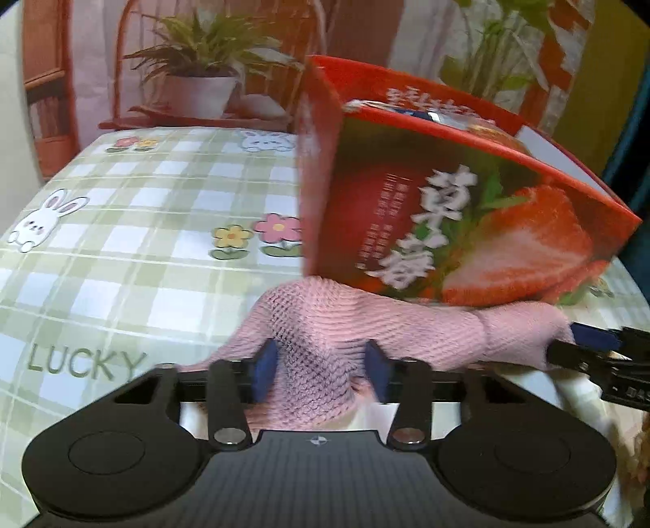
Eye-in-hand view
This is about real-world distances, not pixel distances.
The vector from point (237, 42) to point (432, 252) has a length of 50.1 centimetres.
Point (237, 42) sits 40.3 centimetres from the camera.
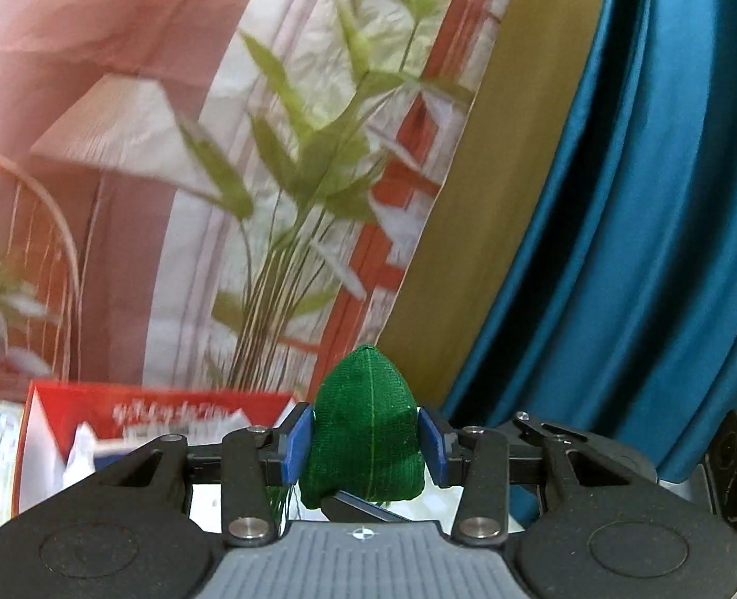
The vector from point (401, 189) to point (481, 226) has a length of 20.8 centimetres.
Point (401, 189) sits 59.8 centimetres from the camera.
